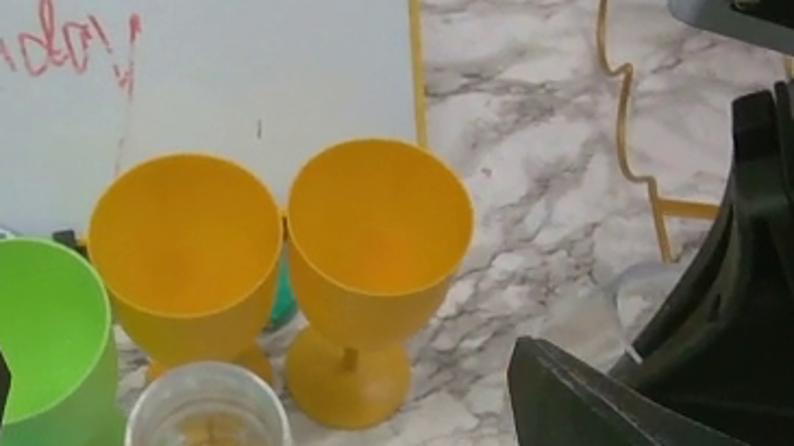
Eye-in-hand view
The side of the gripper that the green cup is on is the left.
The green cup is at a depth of 15.0 in.
